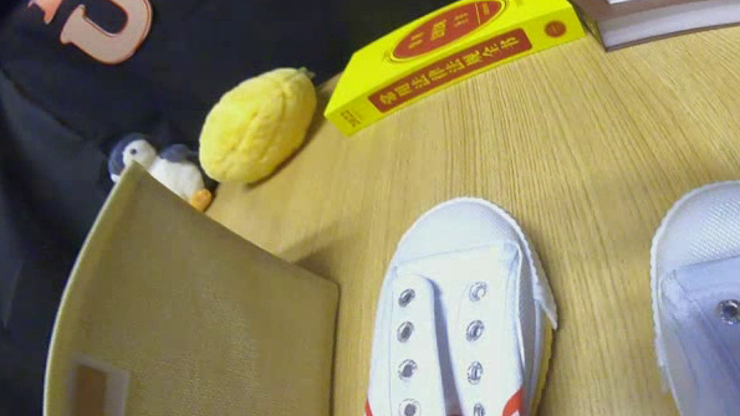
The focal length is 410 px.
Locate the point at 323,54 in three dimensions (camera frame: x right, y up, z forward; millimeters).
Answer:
(-104, 322, 702)

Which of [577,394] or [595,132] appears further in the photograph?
[595,132]

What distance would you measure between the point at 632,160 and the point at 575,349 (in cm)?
12.8

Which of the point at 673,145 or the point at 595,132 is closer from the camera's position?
the point at 673,145

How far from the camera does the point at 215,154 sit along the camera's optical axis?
482 millimetres

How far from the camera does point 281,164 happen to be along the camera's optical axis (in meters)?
0.528

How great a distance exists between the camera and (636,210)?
0.565 ft

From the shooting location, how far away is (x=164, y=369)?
0.522 feet

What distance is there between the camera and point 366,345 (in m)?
0.231

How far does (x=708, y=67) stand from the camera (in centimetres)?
20.1

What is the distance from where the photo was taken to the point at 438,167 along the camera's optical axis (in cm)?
30.0

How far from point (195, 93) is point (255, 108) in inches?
17.74

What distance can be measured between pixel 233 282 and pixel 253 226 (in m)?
0.251

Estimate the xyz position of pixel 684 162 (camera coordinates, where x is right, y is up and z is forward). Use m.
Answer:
(0.162, 0.038, 0.171)

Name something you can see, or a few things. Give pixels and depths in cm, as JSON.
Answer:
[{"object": "yellow plush toy", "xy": [260, 124], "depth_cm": 46.3}, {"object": "wooden table", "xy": [639, 133], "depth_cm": 20.3}, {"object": "yellow book", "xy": [453, 52], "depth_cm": 34.5}]

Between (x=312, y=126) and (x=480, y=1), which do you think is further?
(x=312, y=126)

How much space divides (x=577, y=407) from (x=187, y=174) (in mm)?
676

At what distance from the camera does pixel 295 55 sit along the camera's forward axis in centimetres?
71.1
